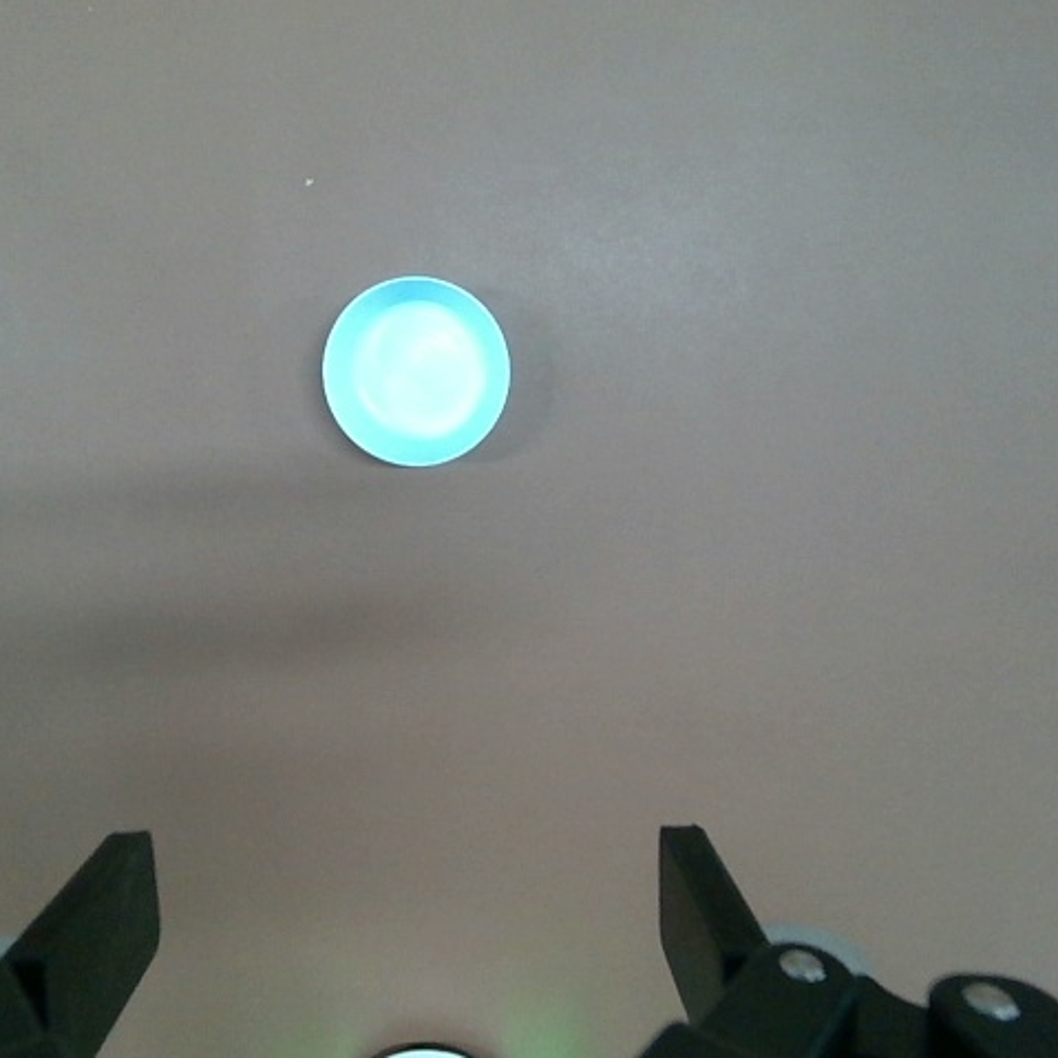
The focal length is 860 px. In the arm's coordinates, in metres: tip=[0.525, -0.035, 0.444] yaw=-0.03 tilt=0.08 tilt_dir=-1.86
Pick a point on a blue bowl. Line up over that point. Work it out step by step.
Blue bowl: at (418, 352)
Spot straight below the gripper: (456, 494)
Offset right in the picture ≈ -0.024 m
Offset up in the picture ≈ 0.097 m
Picture right, in the arm's axes = (cos(yaw), sin(yaw)) = (cos(-0.03), sin(-0.03)) = (1.000, -0.030)
Picture up, in the arm's axes = (-sin(yaw), cos(yaw)) = (0.030, 1.000)
Move = offset right × picture right + offset up × picture up = -0.024 × (1.000, -0.030) + 0.097 × (0.030, 1.000) = (-0.021, 0.098) m
New position = tip + move = (0.525, -0.035) + (-0.021, 0.098) = (0.504, 0.063) m
Length of the move = √((-0.021)² + 0.098²) = 0.100 m
Lined up before moving (within 0.02 m)? 0.100 ≥ 0.02, so no
